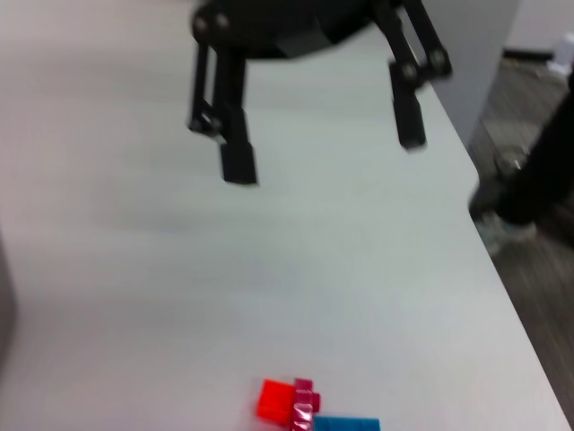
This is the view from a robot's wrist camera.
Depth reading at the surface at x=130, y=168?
414 millimeters
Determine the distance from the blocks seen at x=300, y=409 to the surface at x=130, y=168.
237 millimeters
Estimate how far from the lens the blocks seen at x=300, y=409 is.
256 millimeters
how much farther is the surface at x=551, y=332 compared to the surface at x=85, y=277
936 millimeters
